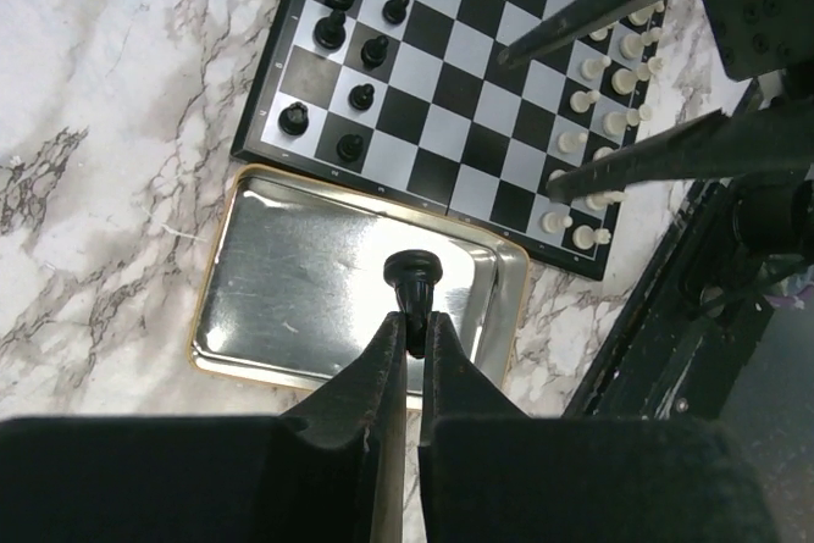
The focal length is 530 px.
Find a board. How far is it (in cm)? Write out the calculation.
Position in the image: (468, 118)
Edge pixels: (279, 12), (636, 131)
Apparent size = sqrt((636 - 279)^2 + (131 - 12)^2) = 376 px
Physical size: about 28.1 cm
Distance from the camera = focal length * physical size / apparent size = 530 * 28.1 / 376 = 39.6 cm
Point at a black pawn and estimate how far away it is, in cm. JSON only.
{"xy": [396, 9], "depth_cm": 34.2}
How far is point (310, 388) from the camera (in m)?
0.341
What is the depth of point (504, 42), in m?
0.382
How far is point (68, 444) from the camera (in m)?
0.033
